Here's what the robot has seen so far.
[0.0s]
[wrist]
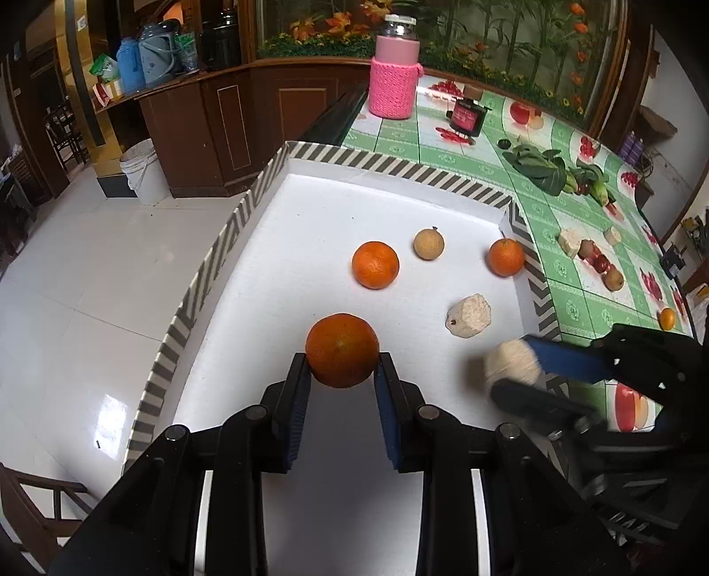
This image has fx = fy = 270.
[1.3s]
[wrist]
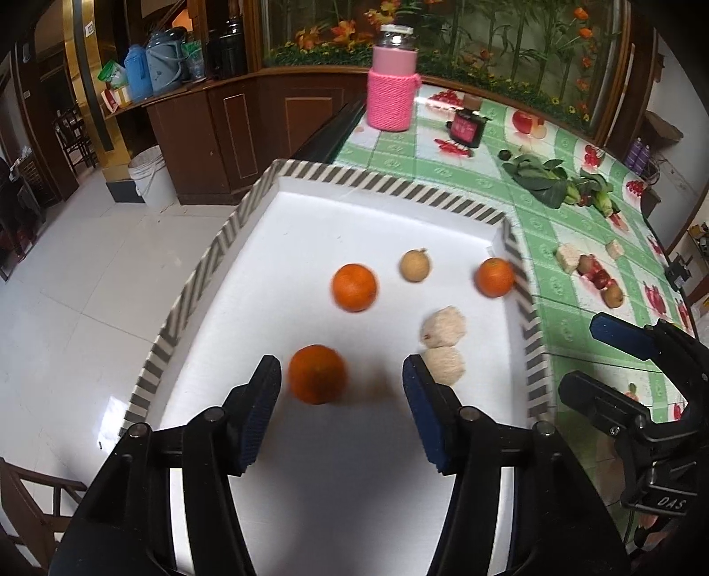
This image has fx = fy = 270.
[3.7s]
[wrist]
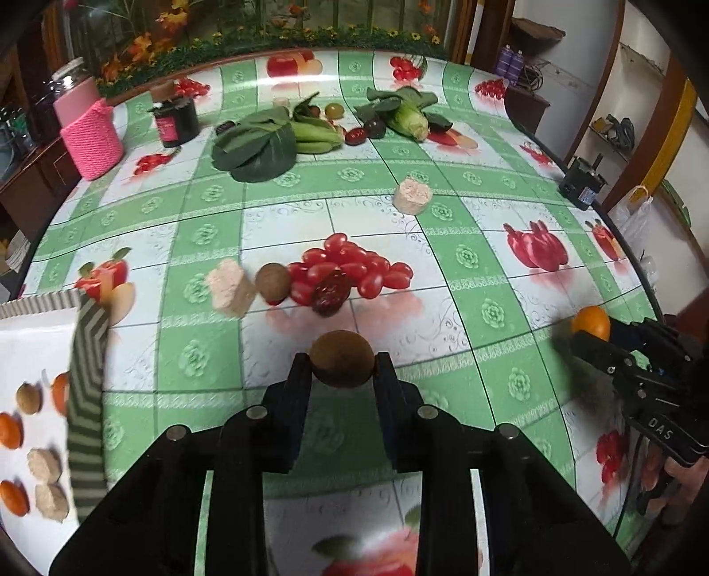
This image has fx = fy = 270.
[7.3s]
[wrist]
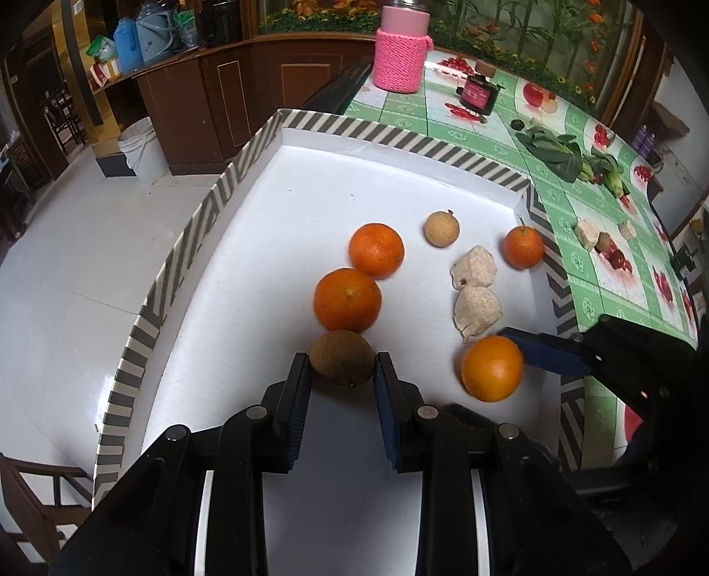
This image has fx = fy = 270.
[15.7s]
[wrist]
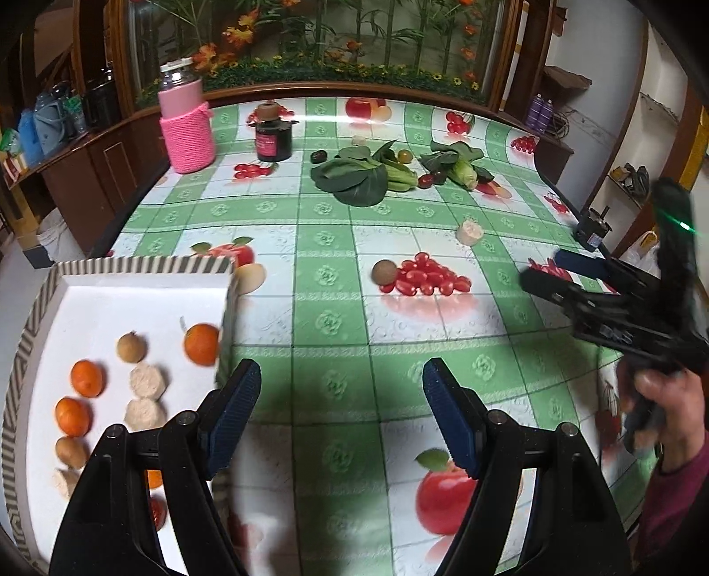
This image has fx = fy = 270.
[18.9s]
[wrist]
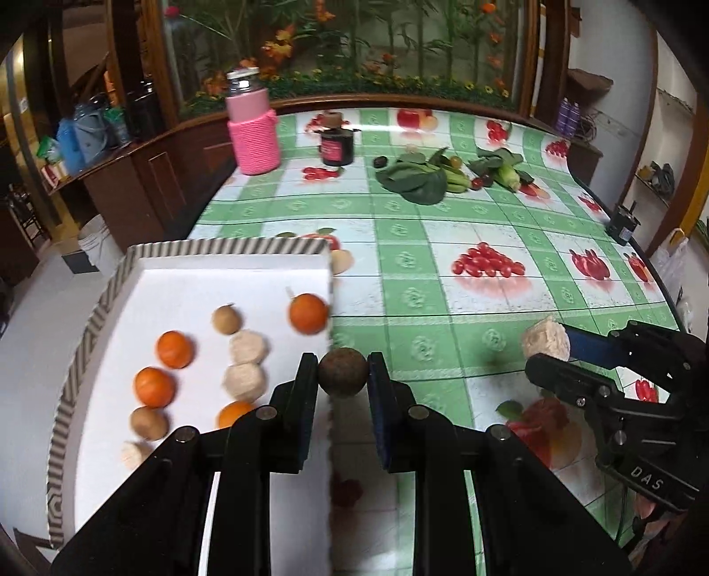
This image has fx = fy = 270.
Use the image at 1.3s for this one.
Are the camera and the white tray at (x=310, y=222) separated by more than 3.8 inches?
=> Yes
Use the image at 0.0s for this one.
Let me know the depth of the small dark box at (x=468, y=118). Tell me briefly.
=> Its depth is about 14.0 inches.
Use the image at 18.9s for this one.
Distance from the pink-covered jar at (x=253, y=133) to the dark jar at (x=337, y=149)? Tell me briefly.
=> Around 5.5 inches, point to point.
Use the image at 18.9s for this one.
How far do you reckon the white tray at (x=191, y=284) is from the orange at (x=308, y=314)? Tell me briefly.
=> roughly 5.5 inches
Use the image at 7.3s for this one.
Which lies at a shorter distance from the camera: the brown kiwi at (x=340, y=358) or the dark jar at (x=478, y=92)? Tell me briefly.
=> The brown kiwi is nearer.
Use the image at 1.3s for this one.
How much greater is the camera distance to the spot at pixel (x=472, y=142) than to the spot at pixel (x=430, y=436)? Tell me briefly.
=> The gap is 11.8 inches.
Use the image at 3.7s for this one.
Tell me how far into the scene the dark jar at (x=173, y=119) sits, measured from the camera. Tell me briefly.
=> That's 9.5 inches.
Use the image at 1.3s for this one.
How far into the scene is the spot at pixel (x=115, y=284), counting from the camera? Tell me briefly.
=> About 43.9 inches from the camera.
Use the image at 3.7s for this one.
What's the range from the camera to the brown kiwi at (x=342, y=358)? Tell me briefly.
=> About 4.3 inches.
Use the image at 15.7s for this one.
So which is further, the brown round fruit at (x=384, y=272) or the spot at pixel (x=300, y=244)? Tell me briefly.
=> The spot at pixel (x=300, y=244) is more distant.
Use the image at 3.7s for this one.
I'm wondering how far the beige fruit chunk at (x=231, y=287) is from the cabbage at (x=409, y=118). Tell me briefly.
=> About 10.9 inches apart.
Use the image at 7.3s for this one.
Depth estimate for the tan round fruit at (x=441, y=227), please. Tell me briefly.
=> Somewhere near 6.3 inches.
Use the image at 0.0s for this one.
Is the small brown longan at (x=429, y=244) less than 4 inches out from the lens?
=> No
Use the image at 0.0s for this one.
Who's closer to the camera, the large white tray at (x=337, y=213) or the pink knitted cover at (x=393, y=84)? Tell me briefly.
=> The large white tray is nearer the lens.
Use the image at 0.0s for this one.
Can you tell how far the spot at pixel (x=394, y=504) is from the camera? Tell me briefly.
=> 4.4 inches or so.
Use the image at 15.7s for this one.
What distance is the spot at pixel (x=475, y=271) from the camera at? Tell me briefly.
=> 10.5 inches or so.
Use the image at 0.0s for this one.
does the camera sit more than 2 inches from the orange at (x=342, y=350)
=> Yes
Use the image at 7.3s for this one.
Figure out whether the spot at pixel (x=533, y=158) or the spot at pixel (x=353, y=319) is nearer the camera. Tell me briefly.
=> The spot at pixel (x=353, y=319) is closer.
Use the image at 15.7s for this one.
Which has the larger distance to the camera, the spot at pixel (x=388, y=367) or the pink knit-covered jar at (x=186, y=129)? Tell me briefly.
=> The pink knit-covered jar at (x=186, y=129) is farther.
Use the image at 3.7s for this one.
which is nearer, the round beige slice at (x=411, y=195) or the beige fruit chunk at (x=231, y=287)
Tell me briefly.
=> The beige fruit chunk is closer to the camera.
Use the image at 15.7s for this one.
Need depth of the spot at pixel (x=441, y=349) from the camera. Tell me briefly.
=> Depth: 8.3 inches.
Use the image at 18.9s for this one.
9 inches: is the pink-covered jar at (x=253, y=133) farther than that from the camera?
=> Yes
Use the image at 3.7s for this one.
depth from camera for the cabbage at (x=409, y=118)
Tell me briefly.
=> I'd estimate 10.6 inches.
